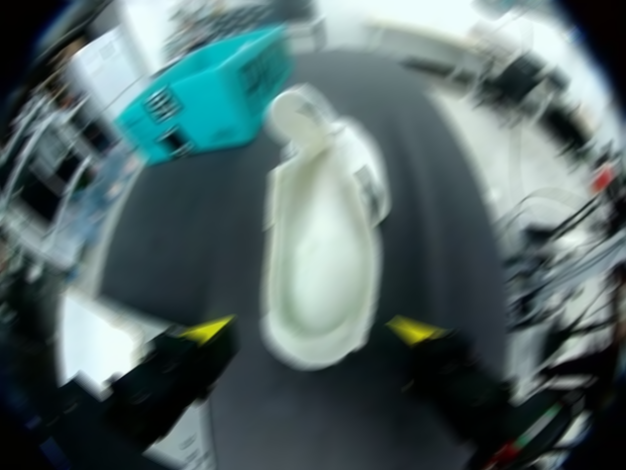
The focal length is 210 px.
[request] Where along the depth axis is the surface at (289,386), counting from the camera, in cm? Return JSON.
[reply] {"value_cm": 17.8}
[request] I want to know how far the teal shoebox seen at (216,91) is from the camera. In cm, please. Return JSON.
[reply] {"value_cm": 23.5}
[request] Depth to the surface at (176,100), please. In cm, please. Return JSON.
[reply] {"value_cm": 23.7}
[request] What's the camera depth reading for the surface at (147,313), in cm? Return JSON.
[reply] {"value_cm": 22.6}
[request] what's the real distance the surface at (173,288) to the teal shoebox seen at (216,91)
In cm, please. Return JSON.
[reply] {"value_cm": 28.6}
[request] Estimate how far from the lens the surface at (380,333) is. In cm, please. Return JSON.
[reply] {"value_cm": 19.3}
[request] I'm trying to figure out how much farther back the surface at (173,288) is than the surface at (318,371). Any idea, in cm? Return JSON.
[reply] {"value_cm": 5.6}
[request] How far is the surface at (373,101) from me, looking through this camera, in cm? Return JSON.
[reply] {"value_cm": 36.9}
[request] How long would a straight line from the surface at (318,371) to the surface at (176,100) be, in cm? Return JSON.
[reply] {"value_cm": 42.0}
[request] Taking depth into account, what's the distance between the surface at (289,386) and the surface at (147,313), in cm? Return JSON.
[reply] {"value_cm": 22.6}
